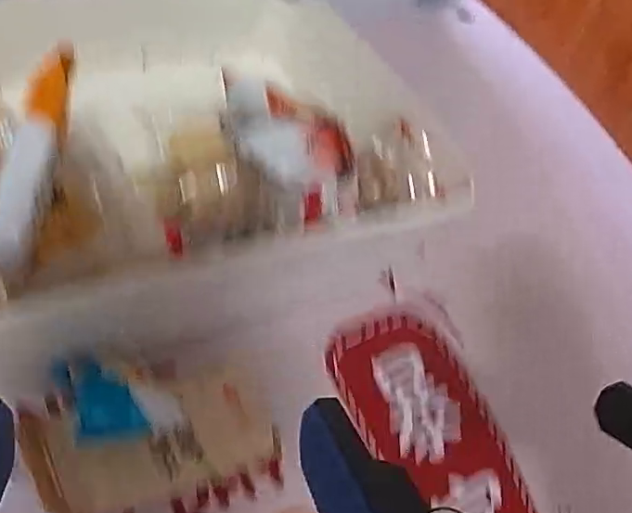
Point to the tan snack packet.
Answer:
(159, 444)

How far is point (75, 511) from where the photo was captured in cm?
22.5

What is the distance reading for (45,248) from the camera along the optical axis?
0.815ft

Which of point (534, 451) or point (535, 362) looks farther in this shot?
point (535, 362)

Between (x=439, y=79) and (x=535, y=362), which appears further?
(x=439, y=79)

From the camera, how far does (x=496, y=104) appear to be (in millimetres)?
579

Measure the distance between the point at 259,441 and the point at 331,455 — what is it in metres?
0.196

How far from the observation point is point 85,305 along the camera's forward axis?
219 millimetres

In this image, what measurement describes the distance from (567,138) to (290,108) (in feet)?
1.355

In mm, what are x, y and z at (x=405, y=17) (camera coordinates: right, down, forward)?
(116, -270, 617)

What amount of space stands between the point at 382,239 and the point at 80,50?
0.838ft

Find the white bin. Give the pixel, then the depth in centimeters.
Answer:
(182,277), 24.1 centimeters

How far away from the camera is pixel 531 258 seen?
0.454m

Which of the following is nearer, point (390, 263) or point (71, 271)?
point (71, 271)

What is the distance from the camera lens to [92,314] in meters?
0.230

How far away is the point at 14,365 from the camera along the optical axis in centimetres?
24.1

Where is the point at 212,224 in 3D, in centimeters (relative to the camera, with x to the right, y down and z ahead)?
(-5.2, -1.6, 28.5)

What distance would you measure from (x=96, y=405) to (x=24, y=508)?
0.231ft

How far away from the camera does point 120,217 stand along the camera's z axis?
0.849 ft
